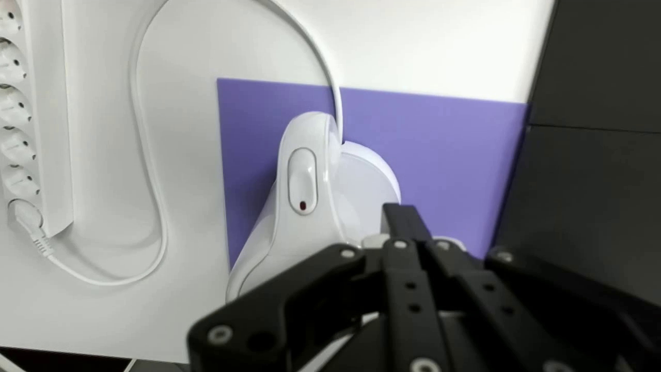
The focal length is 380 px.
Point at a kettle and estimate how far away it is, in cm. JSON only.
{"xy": [299, 235], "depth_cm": 22.3}
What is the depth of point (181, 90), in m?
0.381
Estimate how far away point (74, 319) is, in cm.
55.0
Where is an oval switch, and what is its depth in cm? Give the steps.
Location: (302, 177)
Edges: (302, 148), (302, 215)
Span in the image = 215 - 148 = 67 px
True span: about 3.9 cm
Depth = focal length * true span / span in the image = 380 * 3.9 / 67 = 22.1 cm
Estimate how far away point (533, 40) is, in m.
0.326
